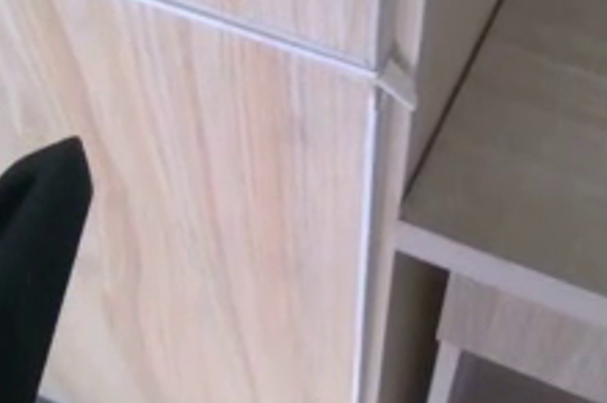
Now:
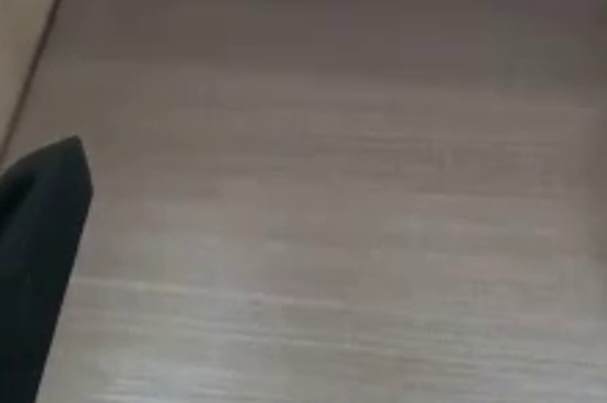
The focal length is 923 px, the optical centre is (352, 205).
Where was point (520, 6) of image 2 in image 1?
out of view
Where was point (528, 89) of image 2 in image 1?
out of view
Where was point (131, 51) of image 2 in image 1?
out of view
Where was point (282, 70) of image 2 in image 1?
out of view
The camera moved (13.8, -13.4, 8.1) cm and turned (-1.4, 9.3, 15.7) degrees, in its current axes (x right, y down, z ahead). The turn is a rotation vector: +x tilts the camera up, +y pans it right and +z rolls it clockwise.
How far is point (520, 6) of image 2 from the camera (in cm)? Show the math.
Same point in image 1: out of view, so can't triangulate
Estimated depth ~ 50.8 cm
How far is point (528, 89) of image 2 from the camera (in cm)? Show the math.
Same point in image 1: out of view, so can't triangulate
Estimated depth ~ 47.8 cm
